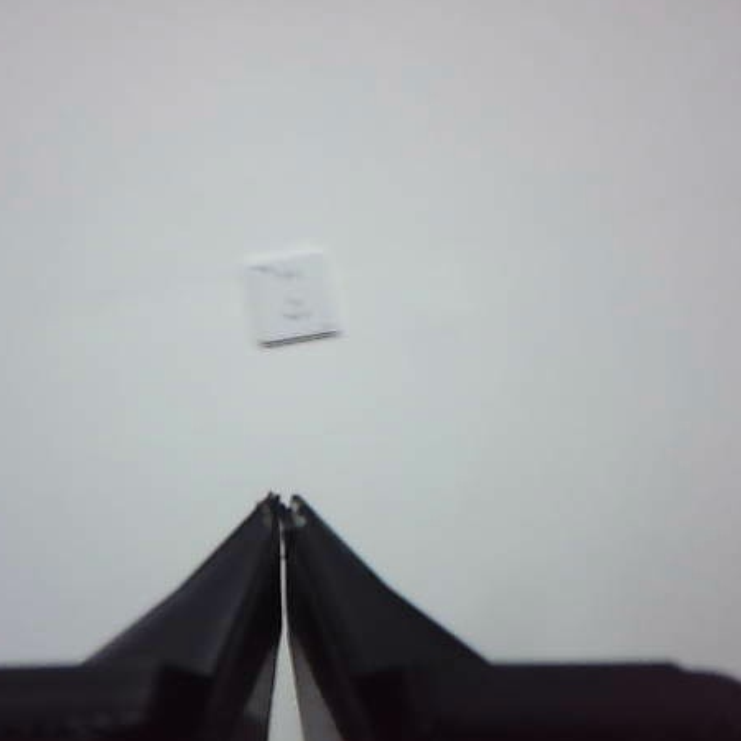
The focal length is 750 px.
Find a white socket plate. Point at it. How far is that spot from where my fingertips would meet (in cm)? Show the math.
Where the fingertips would meet: at (281, 521), depth ~ 13.3 cm
White socket plate: at (290, 297), depth ~ 80.6 cm
Forward = object depth - fingertip depth = 80.6 - 13.3 = 67.3 cm
Right of the fingertips ~ 0.9 cm
Down from the fingertips ~ -10.6 cm
Straight-line distance = sqrt(forward**2 + right**2 + down**2) = sqrt(67.3**2 + 0.9**2 + (-10.6)**2) = 68.1 cm
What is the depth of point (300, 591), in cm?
10.6
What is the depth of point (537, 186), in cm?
82.6
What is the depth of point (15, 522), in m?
0.79
